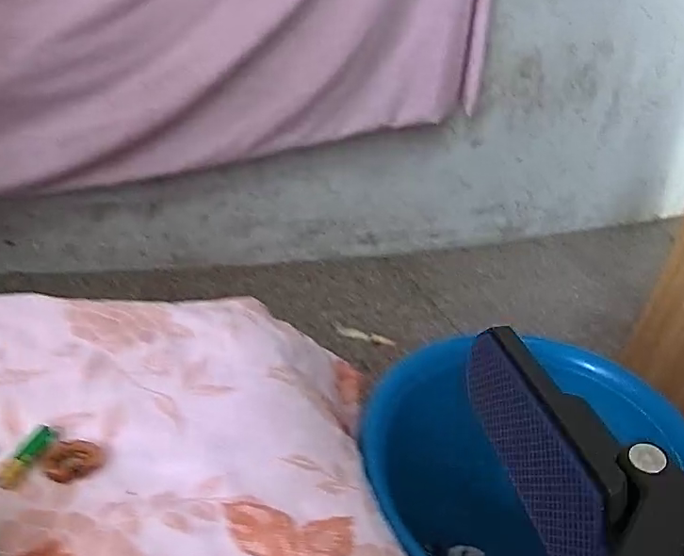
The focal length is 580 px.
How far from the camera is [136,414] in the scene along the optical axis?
0.923ft

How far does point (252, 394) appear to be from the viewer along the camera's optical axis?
309 millimetres

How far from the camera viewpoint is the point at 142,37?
878 mm

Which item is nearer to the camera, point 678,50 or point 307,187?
point 307,187

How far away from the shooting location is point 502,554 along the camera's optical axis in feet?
1.728

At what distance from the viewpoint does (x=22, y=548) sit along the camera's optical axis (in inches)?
7.41

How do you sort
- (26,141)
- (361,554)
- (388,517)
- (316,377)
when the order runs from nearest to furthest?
(361,554) < (388,517) < (316,377) < (26,141)

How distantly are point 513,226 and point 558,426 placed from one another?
1.631 m

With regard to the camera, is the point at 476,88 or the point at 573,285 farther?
the point at 573,285

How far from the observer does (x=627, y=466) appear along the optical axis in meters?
0.074

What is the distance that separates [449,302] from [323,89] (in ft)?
1.892

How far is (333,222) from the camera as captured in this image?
134.1 centimetres

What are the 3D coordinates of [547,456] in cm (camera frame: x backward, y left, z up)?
(-8.5, -3.3, -2.9)

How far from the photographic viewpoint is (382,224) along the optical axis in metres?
1.408

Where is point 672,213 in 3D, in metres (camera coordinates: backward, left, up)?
(-2.094, -1.372, 0.188)

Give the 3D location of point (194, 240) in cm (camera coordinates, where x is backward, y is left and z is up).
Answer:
(-120.8, 31.4, 7.7)

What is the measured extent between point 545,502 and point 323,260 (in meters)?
1.304

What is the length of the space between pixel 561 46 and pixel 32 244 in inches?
53.99

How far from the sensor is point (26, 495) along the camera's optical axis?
218 mm

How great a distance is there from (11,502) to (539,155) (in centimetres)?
155.8

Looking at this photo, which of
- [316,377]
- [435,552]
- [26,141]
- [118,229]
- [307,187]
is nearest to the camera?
[316,377]

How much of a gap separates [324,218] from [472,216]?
450mm

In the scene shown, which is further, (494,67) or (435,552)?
(494,67)
